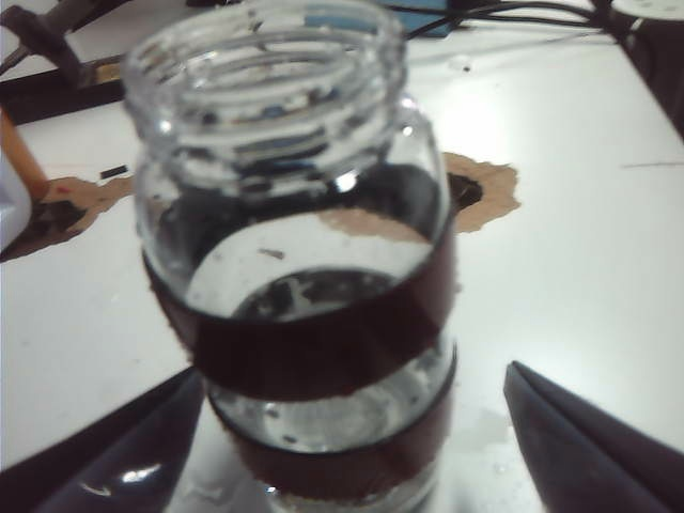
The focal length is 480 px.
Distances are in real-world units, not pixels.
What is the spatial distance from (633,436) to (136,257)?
0.24 metres

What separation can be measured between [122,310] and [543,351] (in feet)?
0.61

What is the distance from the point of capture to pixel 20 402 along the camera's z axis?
20.3 cm

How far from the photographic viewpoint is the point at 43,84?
39.6 cm

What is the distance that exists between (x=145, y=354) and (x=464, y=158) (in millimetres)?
193

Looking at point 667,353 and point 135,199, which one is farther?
point 135,199

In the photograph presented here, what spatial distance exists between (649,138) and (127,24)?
550 mm

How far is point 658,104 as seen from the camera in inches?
11.75

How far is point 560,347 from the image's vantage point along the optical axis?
0.600ft

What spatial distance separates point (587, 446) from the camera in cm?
8.1

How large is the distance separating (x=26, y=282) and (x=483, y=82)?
30.6 centimetres

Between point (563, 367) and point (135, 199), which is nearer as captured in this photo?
point (563, 367)

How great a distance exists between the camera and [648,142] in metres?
0.27

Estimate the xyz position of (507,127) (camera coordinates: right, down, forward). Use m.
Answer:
(0.094, -0.079, 0.294)

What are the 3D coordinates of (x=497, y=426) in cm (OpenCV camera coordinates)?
(5.0, 5.7, 16.5)

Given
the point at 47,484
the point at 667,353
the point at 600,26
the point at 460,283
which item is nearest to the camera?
the point at 47,484

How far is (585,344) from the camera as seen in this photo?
182mm

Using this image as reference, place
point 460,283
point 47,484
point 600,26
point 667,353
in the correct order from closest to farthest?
point 47,484
point 667,353
point 460,283
point 600,26

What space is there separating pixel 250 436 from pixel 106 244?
20.0 centimetres

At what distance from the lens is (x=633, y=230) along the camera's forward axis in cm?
22.1

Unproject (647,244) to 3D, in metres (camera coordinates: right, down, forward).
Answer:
(0.130, -0.006, 0.214)

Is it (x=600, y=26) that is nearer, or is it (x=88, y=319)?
(x=88, y=319)

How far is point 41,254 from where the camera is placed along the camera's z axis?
0.27m
